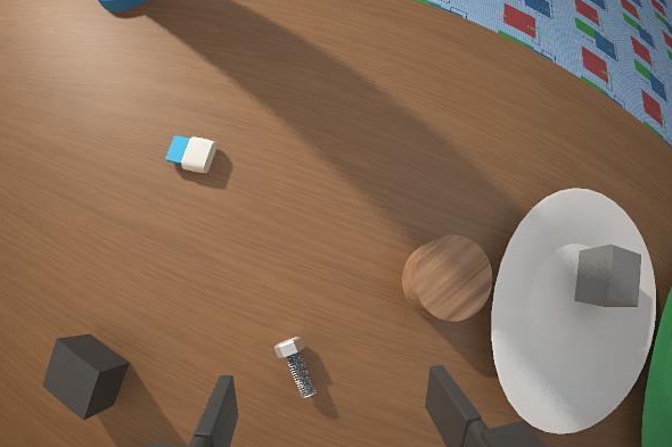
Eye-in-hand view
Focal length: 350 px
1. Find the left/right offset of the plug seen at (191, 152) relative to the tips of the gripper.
89 millimeters to the left
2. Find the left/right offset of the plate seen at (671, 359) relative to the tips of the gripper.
347 millimeters to the right
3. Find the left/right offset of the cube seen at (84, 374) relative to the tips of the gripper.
148 millimeters to the left
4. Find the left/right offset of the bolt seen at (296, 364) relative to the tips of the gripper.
17 millimeters to the left
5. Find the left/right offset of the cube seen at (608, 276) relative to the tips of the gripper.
191 millimeters to the right
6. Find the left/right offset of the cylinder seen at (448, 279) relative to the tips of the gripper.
70 millimeters to the right
